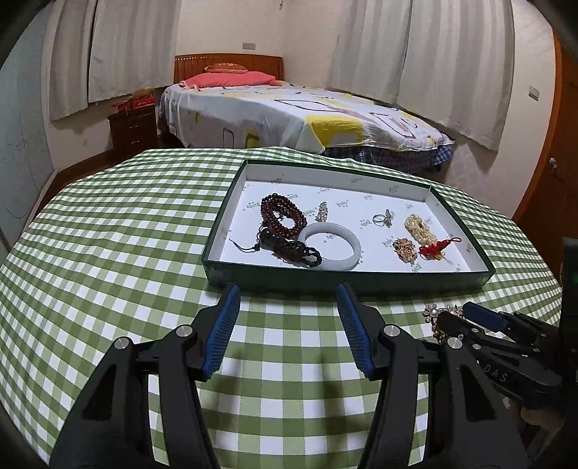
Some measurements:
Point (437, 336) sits 16 centimetres from the camera.
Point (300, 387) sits 13 centimetres from the camera.
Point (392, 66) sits 128 centimetres from the camera.
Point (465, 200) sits 47 centimetres from the camera.
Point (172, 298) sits 17 centimetres from the camera.
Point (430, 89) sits 115 centimetres from the camera.
